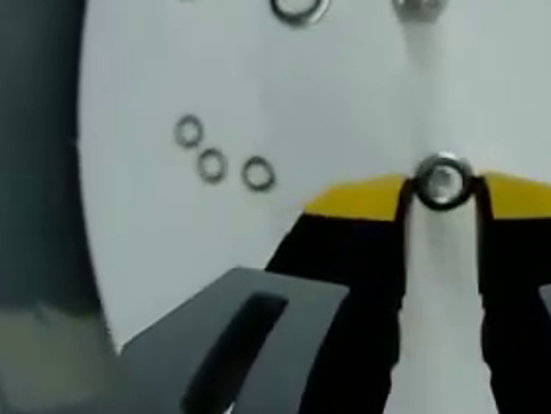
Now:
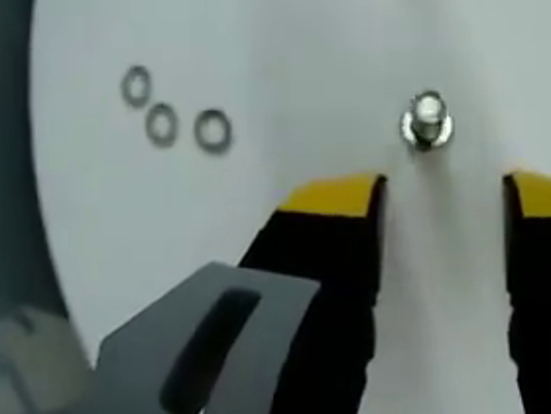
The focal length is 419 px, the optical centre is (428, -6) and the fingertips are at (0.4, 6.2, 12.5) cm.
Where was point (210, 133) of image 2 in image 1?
[255, 175]
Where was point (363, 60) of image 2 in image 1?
[383, 128]
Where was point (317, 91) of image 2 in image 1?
[346, 150]
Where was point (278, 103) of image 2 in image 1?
[312, 160]
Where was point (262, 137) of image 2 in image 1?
[300, 182]
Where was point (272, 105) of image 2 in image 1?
[307, 161]
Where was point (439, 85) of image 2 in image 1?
[448, 150]
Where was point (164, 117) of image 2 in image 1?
[214, 159]
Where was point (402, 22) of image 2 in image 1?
[415, 100]
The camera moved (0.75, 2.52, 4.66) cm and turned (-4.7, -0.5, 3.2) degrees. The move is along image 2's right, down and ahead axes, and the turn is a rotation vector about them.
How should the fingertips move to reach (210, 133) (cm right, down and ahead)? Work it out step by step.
Same point in image 1: (255, 175)
Lens distortion: too large to triangulate
Estimated depth ≈ 15.0 cm
Right of the camera ≈ -9.1 cm
Down from the camera ≈ 5.7 cm
Offset = (right, down, depth) - fingertips = (-9.1, 5.7, 15.0) - (0.4, 6.2, 12.5) = (-9.5, -0.5, 2.5) cm
Would closing now pinch that exact spot? no
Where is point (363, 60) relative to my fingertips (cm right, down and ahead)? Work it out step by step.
Same point in image 1: (383, 128)
Lens distortion: too large to triangulate
Estimated depth ≈ 16.2 cm
Right of the camera = (x - centre x) × depth / focal length = (363 - 428) × 16.2 / 419 = -2.5 cm
Down from the camera = (y - centre y) × depth / focal length = (60 - (-6)) × 16.2 / 419 = 2.6 cm
Offset = (right, down, depth) - fingertips = (-2.5, 2.6, 16.2) - (0.4, 6.2, 12.5) = (-2.9, -3.6, 3.7) cm
Would closing now pinch that exact spot? no
